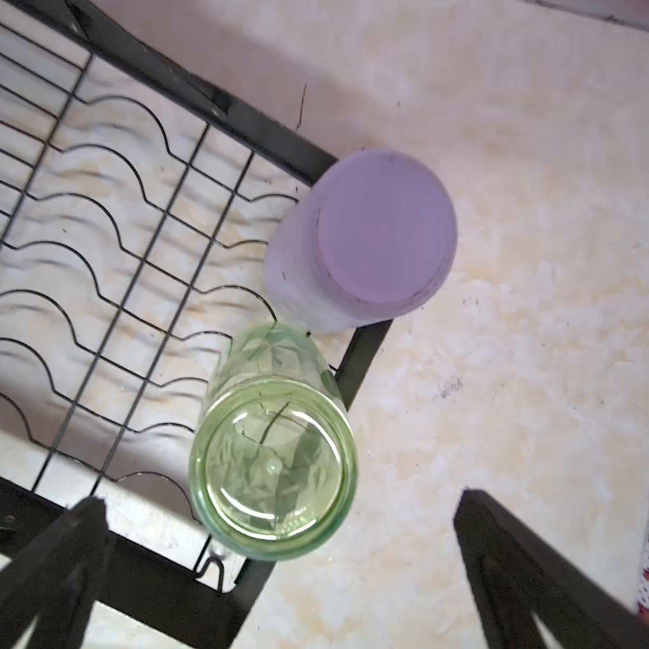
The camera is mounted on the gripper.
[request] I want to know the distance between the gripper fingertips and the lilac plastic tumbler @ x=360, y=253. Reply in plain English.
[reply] Measured at the fingertips, my distance to the lilac plastic tumbler @ x=360, y=253 is 0.096 meters.
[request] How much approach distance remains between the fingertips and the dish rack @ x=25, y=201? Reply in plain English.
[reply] Projected onto the approach axis, the distance from the fingertips to the dish rack @ x=25, y=201 comes to 0.200 meters.
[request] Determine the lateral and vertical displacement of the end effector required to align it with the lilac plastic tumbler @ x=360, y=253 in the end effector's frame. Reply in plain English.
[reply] The sideways and vertical offset from the gripper's axis to the lilac plastic tumbler @ x=360, y=253 is 0.031 meters right and 0.045 meters up.
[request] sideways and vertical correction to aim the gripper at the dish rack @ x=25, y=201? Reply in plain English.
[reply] To point right at the dish rack @ x=25, y=201, I need to shift 0.182 meters left and 0.043 meters up.
